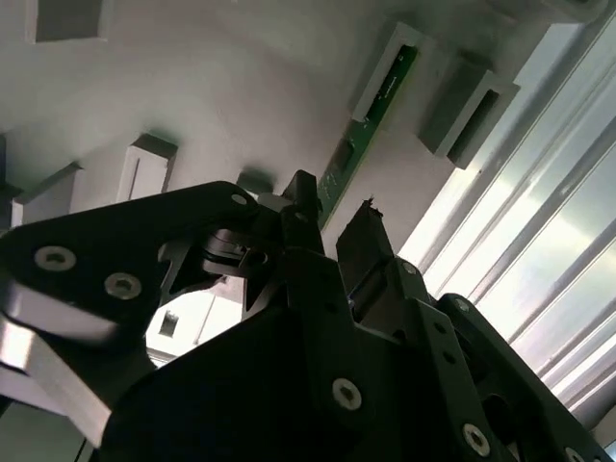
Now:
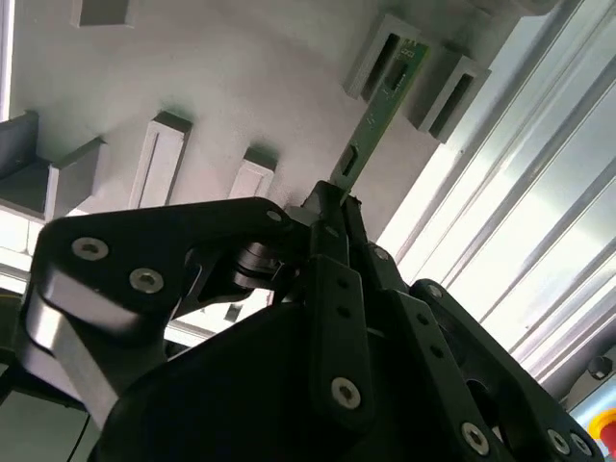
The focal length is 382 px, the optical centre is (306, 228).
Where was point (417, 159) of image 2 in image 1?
[431, 183]
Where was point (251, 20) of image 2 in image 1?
[241, 31]
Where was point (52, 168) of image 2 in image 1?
[15, 203]
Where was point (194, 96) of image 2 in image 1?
[179, 117]
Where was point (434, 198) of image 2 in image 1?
[449, 224]
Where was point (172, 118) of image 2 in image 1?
[155, 142]
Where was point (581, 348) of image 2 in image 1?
[610, 380]
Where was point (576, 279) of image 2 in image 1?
[605, 308]
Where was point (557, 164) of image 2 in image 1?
[588, 185]
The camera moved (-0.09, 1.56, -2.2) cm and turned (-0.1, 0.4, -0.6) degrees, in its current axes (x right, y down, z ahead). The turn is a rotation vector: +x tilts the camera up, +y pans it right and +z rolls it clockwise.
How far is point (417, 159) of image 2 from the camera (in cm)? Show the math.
Same point in image 1: (431, 183)
Lens distortion: small
With the camera's turn undone = (431, 183) rotated by (0.1, -0.4, 0.6) degrees = (429, 184)
Shift in y = 184 - 159 = 25 px
Pixels from centre = 184 - 228 = -44 px
Depth = (focal length * move down - pixels from centre * move ahead) / shift = (382 * 1.56 - (-44) * (-2.2)) / 25 = (595.92 - 96.8) / 25 = 499.12 / 25 = 20.0 cm
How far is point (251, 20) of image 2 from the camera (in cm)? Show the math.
Same point in image 1: (241, 31)
Lens distortion: small
With the camera's turn undone = (241, 31) rotated by (0.1, -0.4, 0.6) degrees = (240, 29)
Shift in x = 240 - 251 = -11 px
Pixels from centre = 240 - 306 = -66 px
Depth = (focal length * move right - pixels from centre * move ahead) / shift = (382 * (-0.09) - (-66) * (-2.2)) / (-11) = (-34.38 - 145.2) / (-11) = -179.58 / (-11) = 16.3 cm
